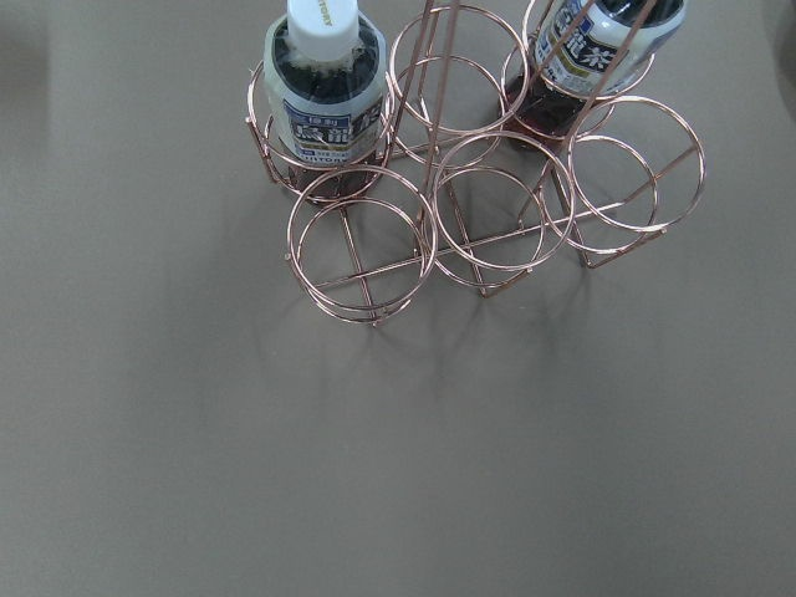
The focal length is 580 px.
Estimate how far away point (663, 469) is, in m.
0.441
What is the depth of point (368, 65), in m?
0.281
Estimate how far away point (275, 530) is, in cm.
41.2
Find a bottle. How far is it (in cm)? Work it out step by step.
Pixel: (325, 83)
Opposite edges: (266, 95), (384, 95)
Size in the image = 384 - 266 = 118 px
Actual size: about 5.9 cm
Distance from the camera = focal length * actual size / size in the image = 580 * 5.9 / 118 = 29.0 cm
